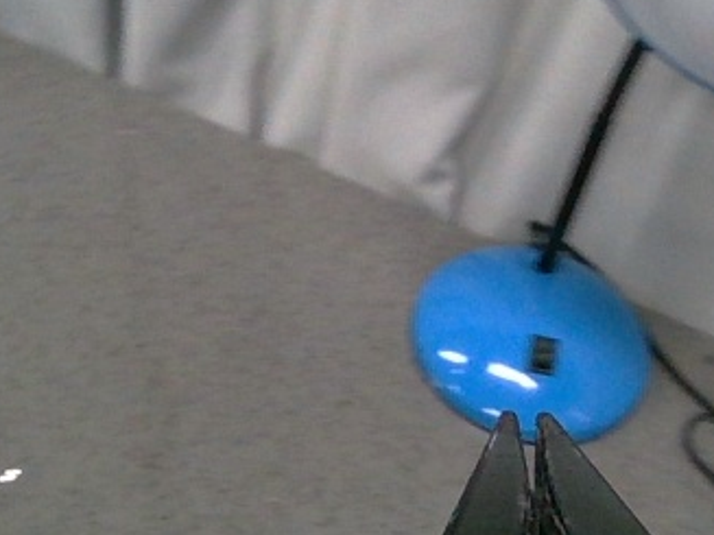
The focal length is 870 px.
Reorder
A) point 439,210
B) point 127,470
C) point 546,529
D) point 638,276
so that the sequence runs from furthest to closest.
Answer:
point 439,210, point 638,276, point 127,470, point 546,529

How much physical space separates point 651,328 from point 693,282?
39mm

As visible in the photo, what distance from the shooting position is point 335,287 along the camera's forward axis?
0.536m

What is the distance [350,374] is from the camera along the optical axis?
489mm

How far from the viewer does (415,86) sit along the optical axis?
0.520 meters

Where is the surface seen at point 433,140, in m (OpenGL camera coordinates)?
(0.048, 0.079, -0.539)

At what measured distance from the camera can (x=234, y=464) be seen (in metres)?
0.441

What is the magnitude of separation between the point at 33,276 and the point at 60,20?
0.228 meters

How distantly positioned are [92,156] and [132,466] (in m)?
0.246

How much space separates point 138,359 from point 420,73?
228mm

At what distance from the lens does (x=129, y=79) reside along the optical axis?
0.654 metres

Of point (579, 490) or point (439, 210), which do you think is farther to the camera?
point (439, 210)

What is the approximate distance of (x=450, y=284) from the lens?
20.28 inches

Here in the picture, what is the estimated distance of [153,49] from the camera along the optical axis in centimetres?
62.0

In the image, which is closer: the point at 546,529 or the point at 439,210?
the point at 546,529

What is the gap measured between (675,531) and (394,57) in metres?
0.304

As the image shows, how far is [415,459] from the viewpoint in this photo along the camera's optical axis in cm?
45.3

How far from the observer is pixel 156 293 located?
1.697 feet

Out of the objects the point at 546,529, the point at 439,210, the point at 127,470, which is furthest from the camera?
the point at 439,210

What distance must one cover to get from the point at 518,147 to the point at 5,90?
370mm

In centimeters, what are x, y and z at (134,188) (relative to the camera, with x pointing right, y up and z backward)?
(-14.4, 5.2, -58.0)

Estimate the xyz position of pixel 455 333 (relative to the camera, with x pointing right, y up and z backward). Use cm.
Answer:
(5.6, -3.7, -48.8)

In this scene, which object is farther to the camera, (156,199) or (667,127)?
(156,199)
